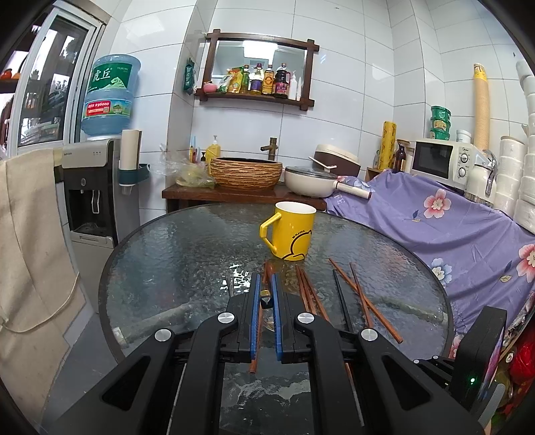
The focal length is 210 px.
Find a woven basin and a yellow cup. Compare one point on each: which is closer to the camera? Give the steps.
Woven basin: pixel (242, 174), depth ≈ 92.6 cm
Yellow cup: pixel (292, 221), depth ≈ 39.1 cm
Comparison: 39.1 < 92.6
Closer to the camera: yellow cup
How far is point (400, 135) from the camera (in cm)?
120.5
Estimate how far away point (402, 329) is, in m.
0.241
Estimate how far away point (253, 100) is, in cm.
116.5
